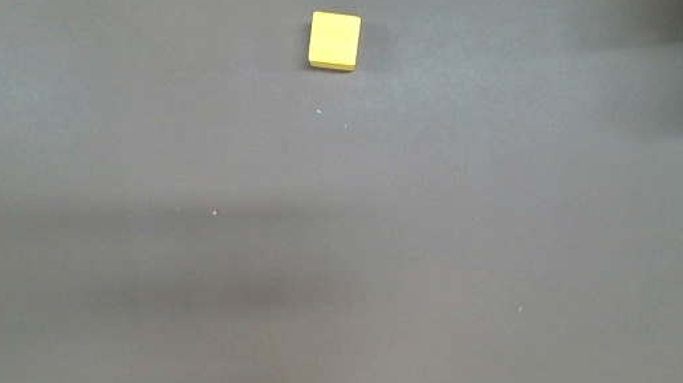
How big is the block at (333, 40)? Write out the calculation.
True span ≈ 5.4 cm
Opposite edges: (331, 67), (337, 13)
Apparent span = √((337 − 331)² + (67 − 13)²) = 54 px
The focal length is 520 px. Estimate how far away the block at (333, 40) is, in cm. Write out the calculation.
Depth = focal length × true span ÷ apparent span = 520 × 5.4 ÷ 54 = 52.0 cm
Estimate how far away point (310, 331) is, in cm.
64.4
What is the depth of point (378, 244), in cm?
61.8
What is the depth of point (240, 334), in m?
0.650
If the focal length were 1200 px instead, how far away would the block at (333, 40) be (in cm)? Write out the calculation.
Depth = focal length × true span ÷ apparent span = 1200 × 5.4 ÷ 54 = 120.0 cm
